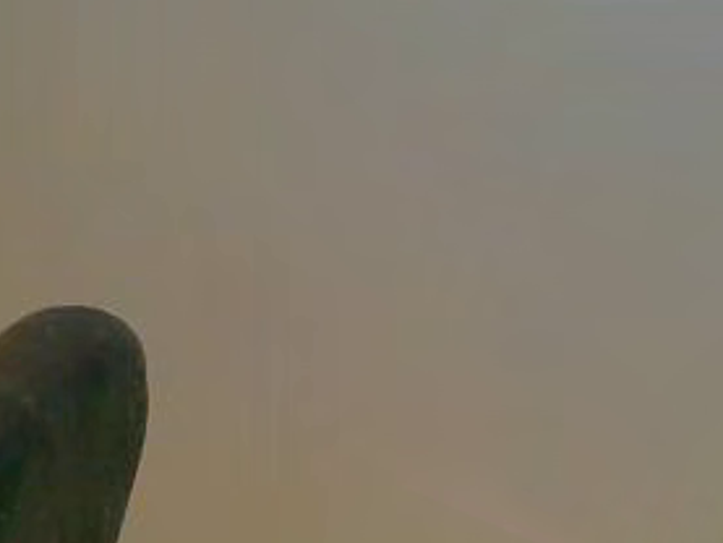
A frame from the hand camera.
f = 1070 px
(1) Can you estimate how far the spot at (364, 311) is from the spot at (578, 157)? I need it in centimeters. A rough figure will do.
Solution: Somewhere around 10 cm.
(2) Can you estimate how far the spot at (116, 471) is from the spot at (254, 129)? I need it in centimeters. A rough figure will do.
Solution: Somewhere around 27 cm.
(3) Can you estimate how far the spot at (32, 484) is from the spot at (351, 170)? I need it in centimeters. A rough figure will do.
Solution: Somewhere around 28 cm.
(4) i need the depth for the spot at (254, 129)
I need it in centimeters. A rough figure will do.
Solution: It's about 36 cm away.
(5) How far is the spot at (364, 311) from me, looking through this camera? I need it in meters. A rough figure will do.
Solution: 0.38 m from the camera.
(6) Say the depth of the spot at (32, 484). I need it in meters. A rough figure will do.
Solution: Looks like 0.07 m.
